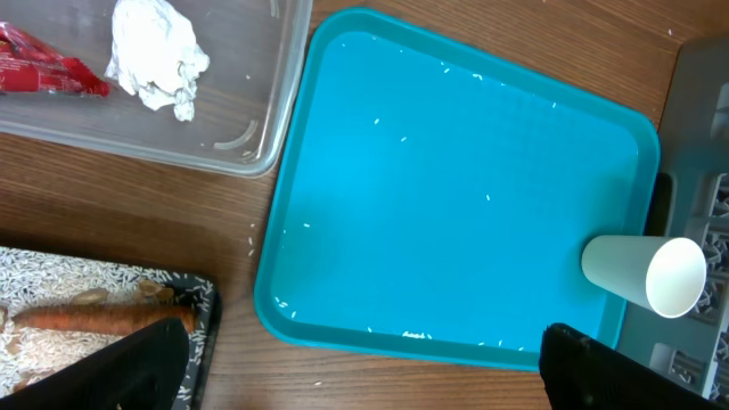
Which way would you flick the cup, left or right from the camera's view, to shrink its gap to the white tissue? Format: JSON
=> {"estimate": "left"}
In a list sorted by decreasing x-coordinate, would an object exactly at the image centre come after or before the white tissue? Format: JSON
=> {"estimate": "before"}
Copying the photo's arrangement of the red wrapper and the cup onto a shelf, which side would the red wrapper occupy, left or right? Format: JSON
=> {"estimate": "left"}
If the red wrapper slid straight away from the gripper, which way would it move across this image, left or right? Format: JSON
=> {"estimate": "left"}
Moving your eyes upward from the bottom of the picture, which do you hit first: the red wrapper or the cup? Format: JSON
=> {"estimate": "the cup"}
